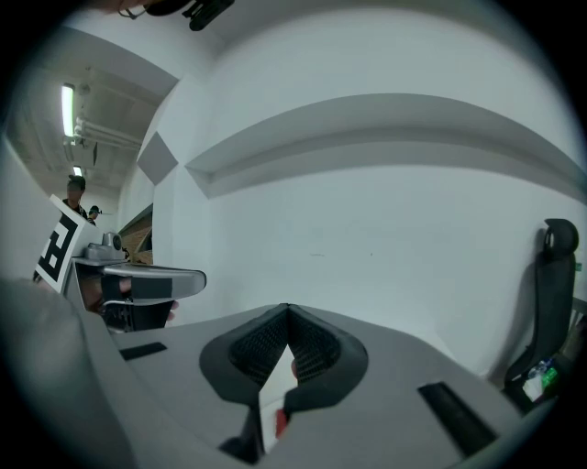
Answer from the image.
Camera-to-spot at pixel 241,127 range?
About 0.389 m.
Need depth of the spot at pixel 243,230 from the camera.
It's about 0.570 m away.
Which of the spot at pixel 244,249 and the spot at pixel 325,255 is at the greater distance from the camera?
It would be the spot at pixel 244,249.
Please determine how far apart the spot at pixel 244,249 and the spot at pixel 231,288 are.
Estimated: 0.211 m.
